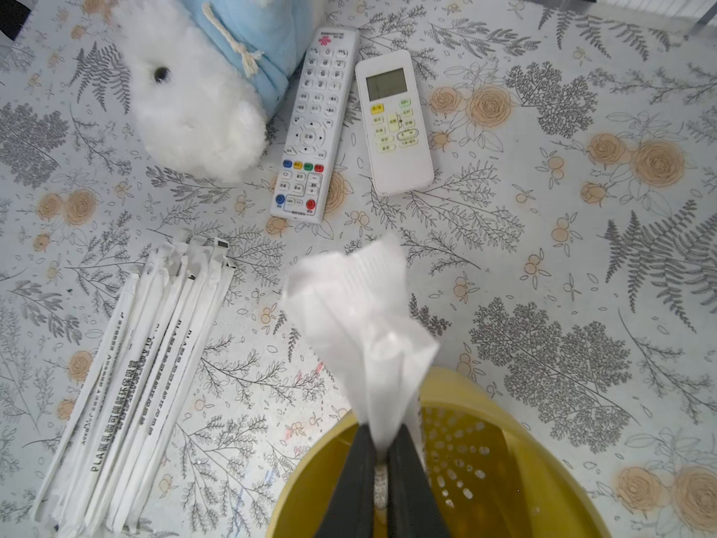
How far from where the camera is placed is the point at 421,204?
0.270 m

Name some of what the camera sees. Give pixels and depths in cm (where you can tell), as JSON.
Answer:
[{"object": "screen", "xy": [387, 84], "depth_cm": 27.9}, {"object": "laid-out straws", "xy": [141, 372], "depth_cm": 29.0}, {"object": "plush rabbit", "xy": [197, 107], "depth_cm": 23.7}, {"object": "storage container", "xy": [537, 466]}]

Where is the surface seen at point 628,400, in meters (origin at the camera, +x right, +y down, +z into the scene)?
(0.204, 0.092, 0.211)

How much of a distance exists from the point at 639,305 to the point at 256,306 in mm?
323

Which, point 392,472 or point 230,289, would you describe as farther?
point 230,289

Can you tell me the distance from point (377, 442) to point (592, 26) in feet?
1.237

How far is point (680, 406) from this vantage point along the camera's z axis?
0.203 metres

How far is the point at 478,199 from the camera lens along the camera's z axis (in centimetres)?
26.0

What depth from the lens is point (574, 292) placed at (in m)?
0.231

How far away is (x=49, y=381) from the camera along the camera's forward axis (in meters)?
0.327

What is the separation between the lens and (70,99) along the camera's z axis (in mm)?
386

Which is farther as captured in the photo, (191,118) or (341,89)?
(341,89)

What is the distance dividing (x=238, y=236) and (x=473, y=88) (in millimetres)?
262

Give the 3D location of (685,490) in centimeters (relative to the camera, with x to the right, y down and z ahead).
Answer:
(23.2, 14.6, 19.5)

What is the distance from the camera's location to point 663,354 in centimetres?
21.1

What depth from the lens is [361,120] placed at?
298 millimetres

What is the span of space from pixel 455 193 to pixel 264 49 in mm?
189
